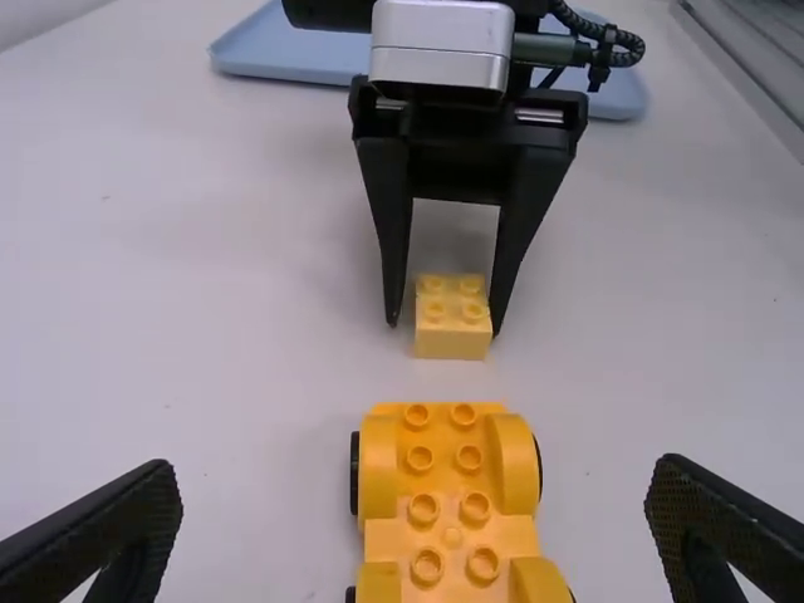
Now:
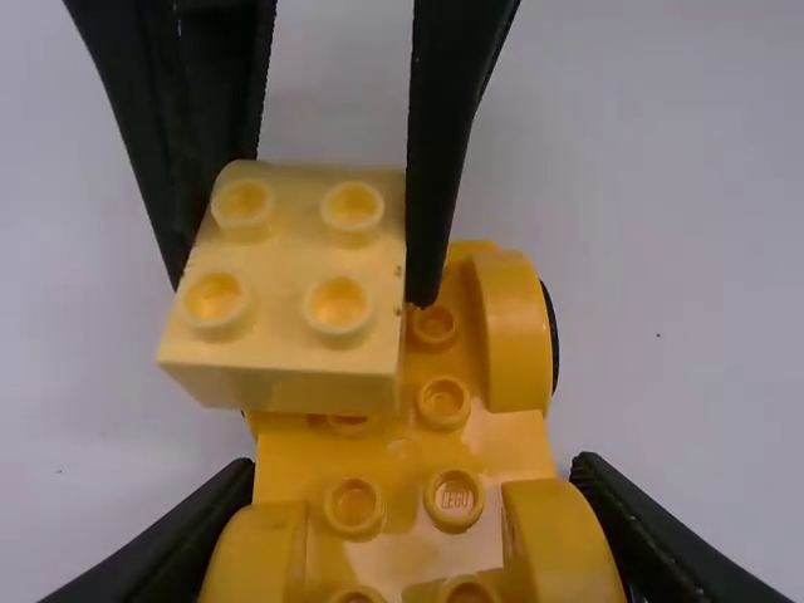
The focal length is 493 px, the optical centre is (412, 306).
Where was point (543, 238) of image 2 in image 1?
[521, 399]
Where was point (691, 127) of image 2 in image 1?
[640, 342]
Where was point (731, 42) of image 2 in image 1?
[683, 285]
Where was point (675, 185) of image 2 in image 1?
[619, 380]
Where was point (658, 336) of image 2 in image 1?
[583, 480]
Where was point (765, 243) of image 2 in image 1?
[671, 432]
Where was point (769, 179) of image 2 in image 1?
[685, 388]
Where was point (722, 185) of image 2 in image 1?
[652, 386]
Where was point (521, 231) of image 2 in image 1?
[508, 392]
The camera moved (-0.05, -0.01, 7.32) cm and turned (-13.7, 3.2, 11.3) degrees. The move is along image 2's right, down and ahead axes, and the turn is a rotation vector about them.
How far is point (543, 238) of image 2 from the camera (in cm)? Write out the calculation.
Same point in image 1: (521, 399)
Lens distortion: small
Corrected for the turn = (521, 399) rotated by (13.7, -3.2, -11.3) degrees = (496, 260)
Disparity in x = 496 - 543 = -47 px
Pixels from centre = 496 - 412 = 84 px
Depth = (focal length × move right - pixels from centre × move ahead) / disparity = (493 × (-0.05) - 84 × 7.32) / (-47) = (-24.65 - 614.88) / (-47) = -639.53 / (-47) = 13.6 cm
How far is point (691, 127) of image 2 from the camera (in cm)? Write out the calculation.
Same point in image 1: (640, 342)
Lens distortion: small
Corrected for the turn = (640, 342) rotated by (13.7, -3.2, -11.3) degrees = (603, 182)
Disparity in x = 603 - 691 = -88 px
Pixels from centre = 603 - 412 = 191 px
Depth = (focal length × move right - pixels from centre × move ahead) / disparity = (493 × (-0.05) - 191 × 7.32) / (-88) = (-24.65 - 1398.12) / (-88) = -1422.77 / (-88) = 16.2 cm
